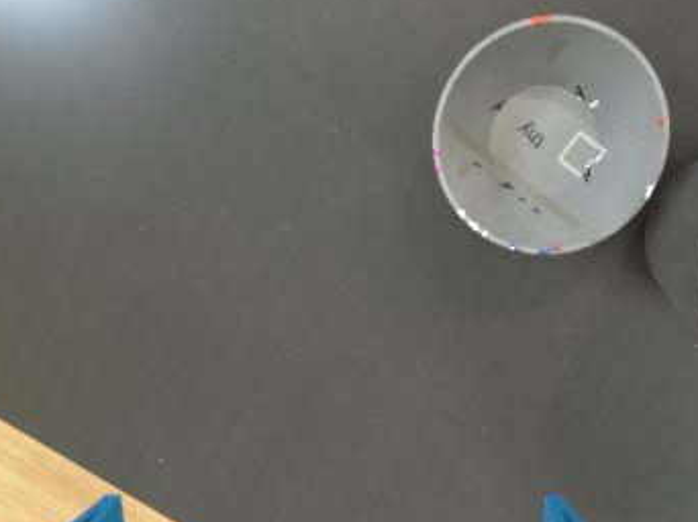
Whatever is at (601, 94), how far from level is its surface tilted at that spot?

approximately 48 degrees

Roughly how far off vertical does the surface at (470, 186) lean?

approximately 35 degrees

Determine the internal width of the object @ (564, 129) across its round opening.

approximately 81 mm

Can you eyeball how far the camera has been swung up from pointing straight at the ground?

approximately 14 degrees

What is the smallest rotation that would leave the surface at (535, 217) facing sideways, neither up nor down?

approximately 39 degrees

